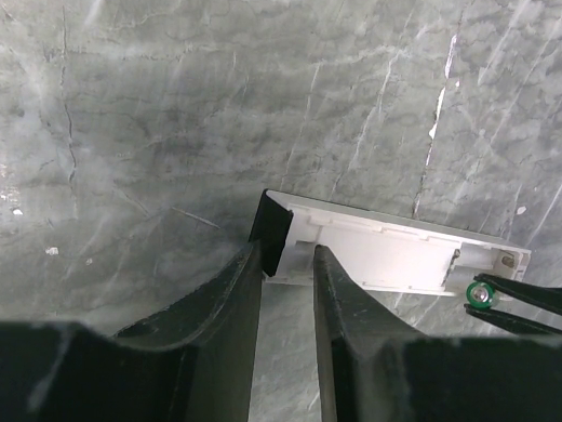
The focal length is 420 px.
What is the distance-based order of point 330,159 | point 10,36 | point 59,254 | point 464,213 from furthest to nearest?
point 464,213 → point 330,159 → point 59,254 → point 10,36

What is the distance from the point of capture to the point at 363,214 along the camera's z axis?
168 mm

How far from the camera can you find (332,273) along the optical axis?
0.370ft

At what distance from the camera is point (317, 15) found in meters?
0.15

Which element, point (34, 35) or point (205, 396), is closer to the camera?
point (205, 396)

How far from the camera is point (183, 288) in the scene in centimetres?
15.8

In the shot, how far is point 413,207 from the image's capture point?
19.7cm

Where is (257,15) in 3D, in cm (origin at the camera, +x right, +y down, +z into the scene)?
(-0.8, -6.5, 13.9)

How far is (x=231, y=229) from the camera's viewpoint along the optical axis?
16.0cm

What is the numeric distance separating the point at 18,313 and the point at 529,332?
0.18m

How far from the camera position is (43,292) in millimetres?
138

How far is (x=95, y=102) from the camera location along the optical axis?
127 mm

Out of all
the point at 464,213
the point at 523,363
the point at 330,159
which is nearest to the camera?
the point at 523,363

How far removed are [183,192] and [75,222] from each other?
0.03m

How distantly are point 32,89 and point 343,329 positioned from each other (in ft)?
0.35

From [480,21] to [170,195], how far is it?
15.4 centimetres

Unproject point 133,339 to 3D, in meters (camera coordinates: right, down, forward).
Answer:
(-0.024, 0.021, 0.070)

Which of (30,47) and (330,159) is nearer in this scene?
(30,47)

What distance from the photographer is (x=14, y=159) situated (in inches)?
4.85

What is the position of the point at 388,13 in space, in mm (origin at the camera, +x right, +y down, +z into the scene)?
(42, -77, 160)

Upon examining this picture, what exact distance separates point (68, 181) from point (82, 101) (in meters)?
0.02
